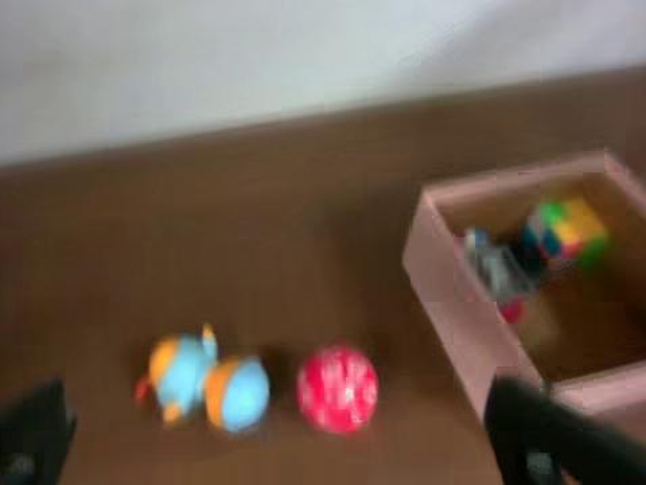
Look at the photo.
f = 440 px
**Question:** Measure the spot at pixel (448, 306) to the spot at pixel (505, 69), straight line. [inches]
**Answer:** approx. 17 inches

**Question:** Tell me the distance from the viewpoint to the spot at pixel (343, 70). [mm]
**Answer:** approx. 592 millimetres

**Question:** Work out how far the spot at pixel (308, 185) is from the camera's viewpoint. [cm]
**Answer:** approx. 55 centimetres

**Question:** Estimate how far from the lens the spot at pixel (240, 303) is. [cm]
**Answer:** approx. 44 centimetres

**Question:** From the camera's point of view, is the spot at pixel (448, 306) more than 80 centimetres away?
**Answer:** no

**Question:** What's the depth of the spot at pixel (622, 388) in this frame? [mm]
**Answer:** approx. 348 millimetres

